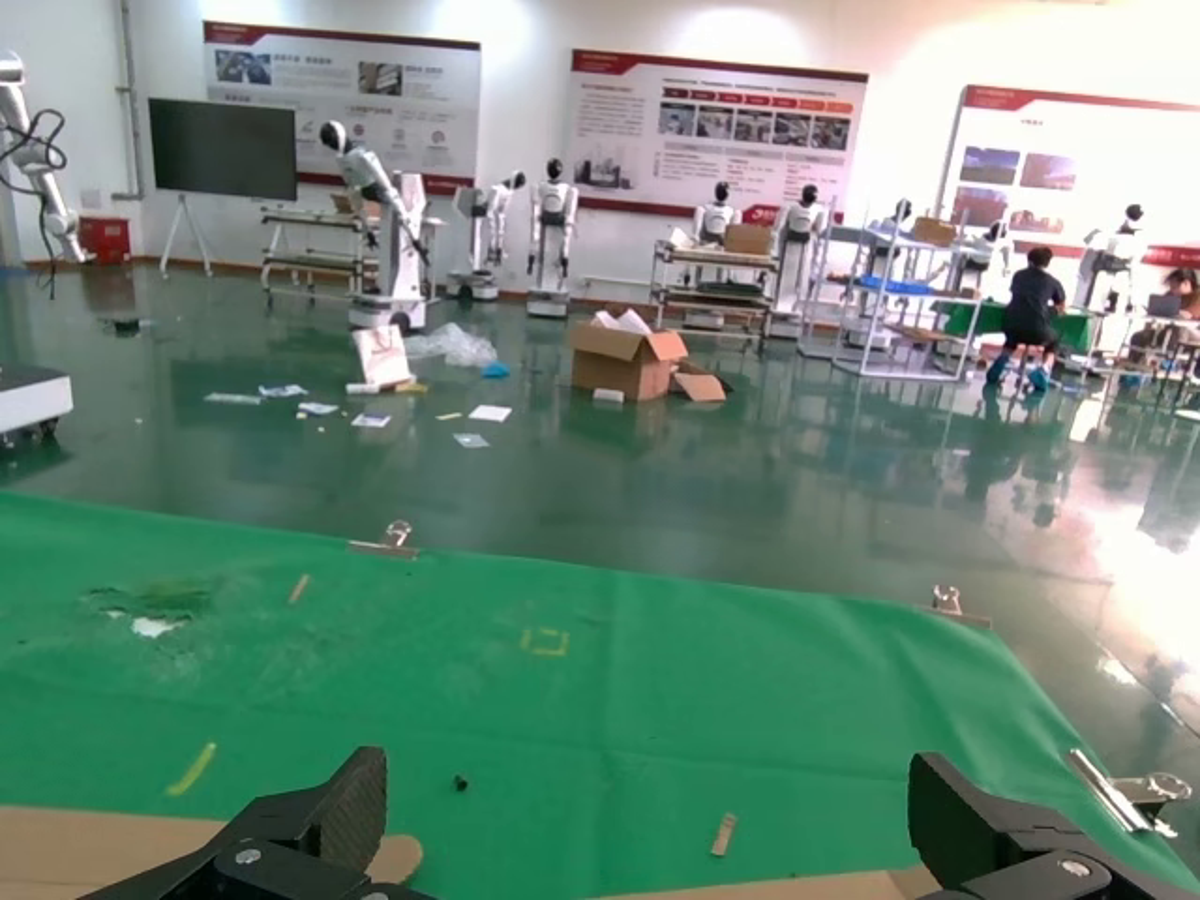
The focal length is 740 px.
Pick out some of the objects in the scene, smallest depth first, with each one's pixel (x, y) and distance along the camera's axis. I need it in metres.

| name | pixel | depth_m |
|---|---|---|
| brown cardboard piece | [45, 854] | 0.391 |
| humanoid robot | [30, 398] | 2.683 |
| white paper sheet | [486, 413] | 4.033 |
| cardboard box | [638, 366] | 4.178 |
| humanoid robot | [1109, 261] | 5.040 |
| clear plastic bag | [458, 347] | 5.059 |
| cardboard box | [934, 231] | 5.373 |
| wall poster board | [1058, 167] | 5.547 |
| humanoid robot | [400, 300] | 5.579 |
| cardboard box | [739, 239] | 5.985 |
| humanoid robot | [797, 222] | 6.040 |
| humanoid robot | [711, 222] | 6.055 |
| humanoid robot | [555, 201] | 6.311 |
| wall poster board | [647, 134] | 6.331 |
| wall poster board | [415, 102] | 6.658 |
| humanoid robot | [477, 205] | 6.760 |
| black display screen | [214, 149] | 6.898 |
| red box | [107, 240] | 7.002 |

